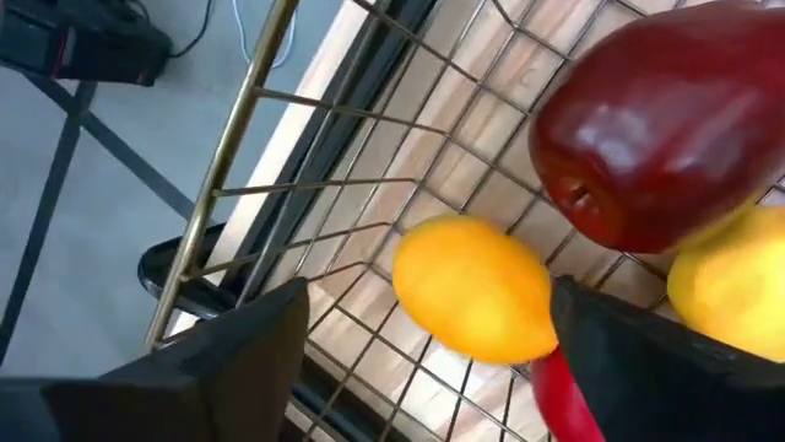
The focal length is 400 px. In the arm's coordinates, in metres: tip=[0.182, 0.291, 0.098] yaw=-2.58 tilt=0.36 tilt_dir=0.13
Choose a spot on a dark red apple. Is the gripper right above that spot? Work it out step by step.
Dark red apple: at (662, 123)
Where the gripper would land: (467, 244)
Offset right in the image ≈ 0.058 m
Offset up in the image ≈ 0.046 m
Image right, in the arm's axes = (cos(yaw), sin(yaw)) = (cos(-2.58), sin(-2.58)) = (-0.846, -0.533)
Image up, in the arm's axes = (-sin(yaw), cos(yaw)) = (0.533, -0.846)
Move = offset right * image right + offset up * image up = 0.058 * (-0.846, -0.533) + 0.046 * (0.533, -0.846) = (-0.025, -0.070) m
Goal = tip + move = (0.182, 0.291) + (-0.025, -0.070) = (0.157, 0.221) m
Distance to move = sqrt((-0.025)^2 + (-0.070)^2) = 0.074 m
Lined up (within 0.02 m)? 0.074 >= 0.02, so no
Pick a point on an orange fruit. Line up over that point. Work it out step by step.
Orange fruit: at (472, 289)
Where the gripper would land: (467, 244)
Offset right in the image ≈ 0.004 m
Offset up in the image ≈ -0.017 m
Image right, in the arm's axes = (cos(yaw), sin(yaw)) = (cos(-2.58), sin(-2.58)) = (-0.846, -0.533)
Image up, in the arm's axes = (-sin(yaw), cos(yaw)) = (0.533, -0.846)
Move = offset right * image right + offset up * image up = 0.004 * (-0.846, -0.533) + (-0.017) * (0.533, -0.846) = (-0.012, 0.012) m
Goal = tip + move = (0.182, 0.291) + (-0.012, 0.012) = (0.170, 0.303) m
Distance to move = sqrt((-0.012)^2 + 0.012^2) = 0.017 m
Lined up before moving (within 0.02 m)? 0.017 < 0.02, so yes
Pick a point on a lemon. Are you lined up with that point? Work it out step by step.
Lemon: at (736, 289)
Where the gripper would land: (467, 244)
Offset right in the image ≈ 0.095 m
Offset up in the image ≈ -0.010 m
Image right, in the arm's axes = (cos(yaw), sin(yaw)) = (cos(-2.58), sin(-2.58)) = (-0.846, -0.533)
Image up, in the arm's axes = (-sin(yaw), cos(yaw)) = (0.533, -0.846)
Move = offset right * image right + offset up * image up = 0.095 * (-0.846, -0.533) + (-0.010) * (0.533, -0.846) = (-0.086, -0.042) m
Goal = tip + move = (0.182, 0.291) + (-0.086, -0.042) = (0.096, 0.249) m
Distance to move = sqrt((-0.086)^2 + (-0.042)^2) = 0.096 m
Lined up (within 0.02 m)? 0.096 >= 0.02, so no
